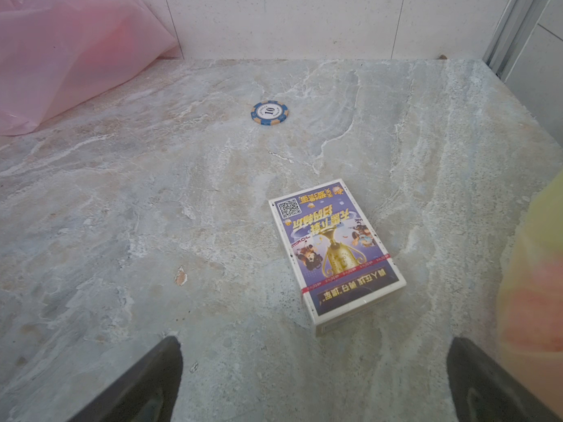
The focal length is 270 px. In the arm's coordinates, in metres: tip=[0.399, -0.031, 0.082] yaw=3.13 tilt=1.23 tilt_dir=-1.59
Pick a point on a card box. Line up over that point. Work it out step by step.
Card box: at (335, 251)
Where the gripper would land: (314, 390)
Offset right in the image ≈ 0.013 m
Offset up in the image ≈ 0.066 m
Image right, in the arm's axes = (cos(yaw), sin(yaw)) = (cos(3.13), sin(3.13)) = (-1.000, 0.012)
Image up, in the arm's axes = (-sin(yaw), cos(yaw)) = (-0.012, -1.000)
Move = offset right × image right + offset up × image up = 0.013 × (-1.000, 0.012) + 0.066 × (-0.012, -1.000) = (-0.014, -0.066) m
Goal = tip + move = (0.399, -0.031) + (-0.014, -0.066) = (0.385, -0.097) m
Length of the move = √((-0.014)² + (-0.066)²) = 0.067 m
Already lined up (within 0.02 m)? 0.067 ≥ 0.02, so no
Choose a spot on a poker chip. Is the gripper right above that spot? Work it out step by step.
Poker chip: at (270, 112)
Where the gripper would land: (314, 390)
Offset right in the image ≈ -0.052 m
Offset up in the image ≈ 0.242 m
Image right, in the arm's axes = (cos(yaw), sin(yaw)) = (cos(3.13), sin(3.13)) = (-1.000, 0.012)
Image up, in the arm's axes = (-sin(yaw), cos(yaw)) = (-0.012, -1.000)
Move = offset right × image right + offset up × image up = -0.052 × (-1.000, 0.012) + 0.242 × (-0.012, -1.000) = (0.049, -0.243) m
Goal = tip + move = (0.399, -0.031) + (0.049, -0.243) = (0.448, -0.274) m
Length of the move = √(0.049² + (-0.243)²) = 0.248 m
Lined up (within 0.02 m)? 0.248 ≥ 0.02, so no
